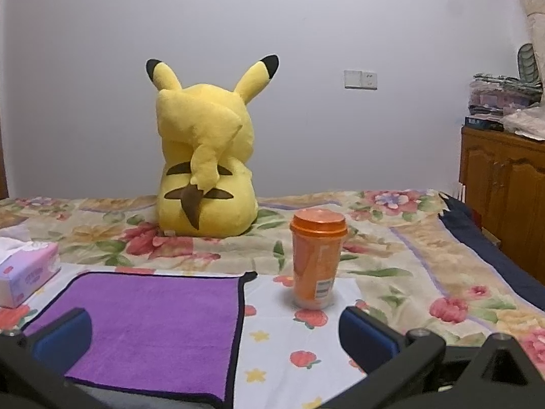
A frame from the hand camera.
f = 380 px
Q: Do you know how wide the orange bottle at <318, 231> is?
A. 0.098m B. 0.042m C. 0.064m
A: C
Q: Find the depth of the flowered blanket at <416, 277>.
A. 0.627m B. 0.312m
A: A
Q: how long the orange bottle at <318, 231> in real life
A. 0.374m B. 0.232m C. 0.603m D. 0.144m
A: D
